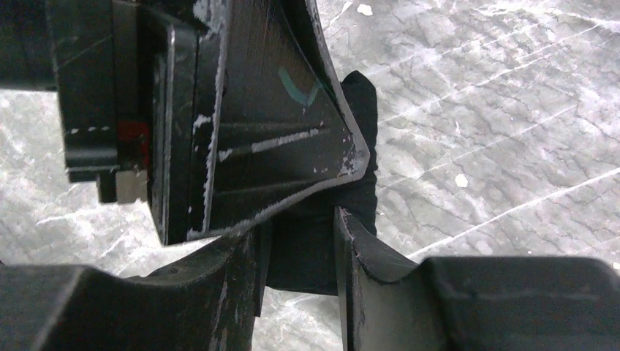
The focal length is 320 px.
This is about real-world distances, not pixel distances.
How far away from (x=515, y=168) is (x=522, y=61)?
6.1 cm

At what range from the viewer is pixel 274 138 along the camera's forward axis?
0.299 feet

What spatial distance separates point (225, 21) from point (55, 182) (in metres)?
0.19

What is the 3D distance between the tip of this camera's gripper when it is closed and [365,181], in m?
0.03

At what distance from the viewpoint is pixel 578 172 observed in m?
0.18

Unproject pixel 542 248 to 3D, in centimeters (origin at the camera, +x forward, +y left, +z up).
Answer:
(17.6, -12.7, -4.2)

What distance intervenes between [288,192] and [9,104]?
0.651 feet

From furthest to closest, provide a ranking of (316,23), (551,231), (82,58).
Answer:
(551,231) > (316,23) > (82,58)

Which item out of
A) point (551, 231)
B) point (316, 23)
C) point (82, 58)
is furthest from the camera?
point (551, 231)

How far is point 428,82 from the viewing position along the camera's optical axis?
0.18m

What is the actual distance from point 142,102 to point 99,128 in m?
0.01

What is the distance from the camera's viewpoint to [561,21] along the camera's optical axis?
0.18 metres

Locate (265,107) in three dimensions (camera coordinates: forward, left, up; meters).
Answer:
(0.085, 0.014, 0.018)

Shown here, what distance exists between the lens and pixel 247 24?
0.07 meters

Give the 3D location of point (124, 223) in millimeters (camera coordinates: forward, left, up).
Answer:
(183, 111, -29)

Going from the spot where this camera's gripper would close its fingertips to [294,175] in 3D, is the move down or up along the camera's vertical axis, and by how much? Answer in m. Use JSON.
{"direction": "up", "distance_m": 0.018}

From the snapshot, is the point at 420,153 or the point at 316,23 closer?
the point at 316,23

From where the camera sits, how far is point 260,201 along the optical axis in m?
0.09

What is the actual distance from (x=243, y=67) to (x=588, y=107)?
0.20m

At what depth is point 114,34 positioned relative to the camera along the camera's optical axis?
6.0 cm

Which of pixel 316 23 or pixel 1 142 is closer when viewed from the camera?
pixel 316 23

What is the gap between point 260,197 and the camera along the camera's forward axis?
93 mm

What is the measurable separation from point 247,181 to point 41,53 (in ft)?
0.18

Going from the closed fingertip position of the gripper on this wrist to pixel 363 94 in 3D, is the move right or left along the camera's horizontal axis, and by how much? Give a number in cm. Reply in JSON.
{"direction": "right", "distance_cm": 2.8}

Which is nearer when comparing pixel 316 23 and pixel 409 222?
pixel 316 23

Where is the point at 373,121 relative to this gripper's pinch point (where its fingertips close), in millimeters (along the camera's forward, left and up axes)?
(4, -34, 44)

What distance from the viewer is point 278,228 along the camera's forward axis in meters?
0.14
